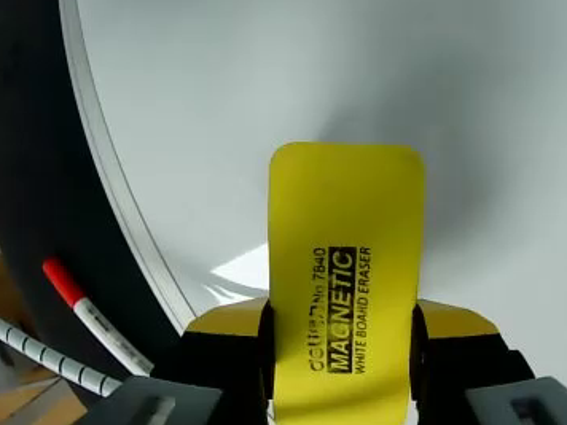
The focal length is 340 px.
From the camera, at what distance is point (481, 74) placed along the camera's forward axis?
145 millimetres

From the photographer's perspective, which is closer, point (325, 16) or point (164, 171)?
point (325, 16)

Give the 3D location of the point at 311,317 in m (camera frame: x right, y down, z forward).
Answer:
(0.007, 0.031, 0.096)

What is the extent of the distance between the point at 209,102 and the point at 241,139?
0.088ft

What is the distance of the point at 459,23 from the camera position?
0.470 ft

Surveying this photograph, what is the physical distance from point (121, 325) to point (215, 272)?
0.087m

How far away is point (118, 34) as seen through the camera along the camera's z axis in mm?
172

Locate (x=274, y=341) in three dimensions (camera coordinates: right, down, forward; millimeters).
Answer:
(-4, 39, 98)

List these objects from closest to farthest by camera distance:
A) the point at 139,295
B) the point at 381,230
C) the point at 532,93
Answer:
1. the point at 381,230
2. the point at 532,93
3. the point at 139,295

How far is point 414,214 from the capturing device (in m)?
0.093

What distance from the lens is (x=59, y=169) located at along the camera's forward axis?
0.191 meters

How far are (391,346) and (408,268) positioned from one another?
25mm

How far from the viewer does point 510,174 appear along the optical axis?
0.149 meters

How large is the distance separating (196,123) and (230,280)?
84 millimetres

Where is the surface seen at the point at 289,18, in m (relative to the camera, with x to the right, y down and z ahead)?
(0.000, -0.102, 0.157)

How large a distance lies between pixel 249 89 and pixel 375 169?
0.318 ft

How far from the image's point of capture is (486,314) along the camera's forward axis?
16.0 cm

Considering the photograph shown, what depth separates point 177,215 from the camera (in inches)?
6.96

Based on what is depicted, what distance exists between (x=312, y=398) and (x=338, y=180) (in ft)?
0.230

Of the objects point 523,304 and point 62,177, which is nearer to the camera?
point 523,304

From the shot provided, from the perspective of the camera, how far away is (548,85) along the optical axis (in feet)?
0.455

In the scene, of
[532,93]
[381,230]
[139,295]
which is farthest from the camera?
[139,295]

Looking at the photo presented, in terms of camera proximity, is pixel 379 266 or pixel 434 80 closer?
pixel 379 266
